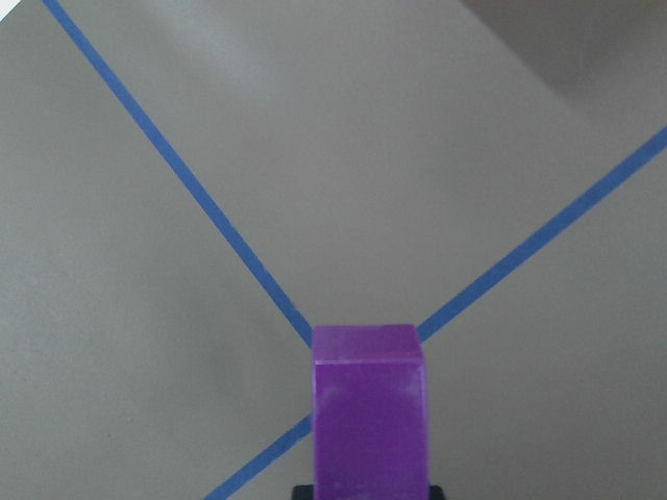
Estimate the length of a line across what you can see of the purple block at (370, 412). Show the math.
True size ≈ 2.8 cm
Edge pixels: (314, 413), (426, 412)
Size in pixels = √((426 - 314)² + (413 - 412)²) = 112 px
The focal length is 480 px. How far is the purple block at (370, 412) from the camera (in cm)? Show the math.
Distance from the camera = focal length × true size / size in pixels = 480 × 2.8 / 112 = 12.0 cm
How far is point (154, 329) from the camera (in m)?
0.35
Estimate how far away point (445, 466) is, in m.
0.31
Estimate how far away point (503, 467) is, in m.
0.30
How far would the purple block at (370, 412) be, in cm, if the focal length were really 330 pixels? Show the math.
Distance from the camera = focal length × true size / size in pixels = 330 × 2.8 / 112 = 8.2 cm
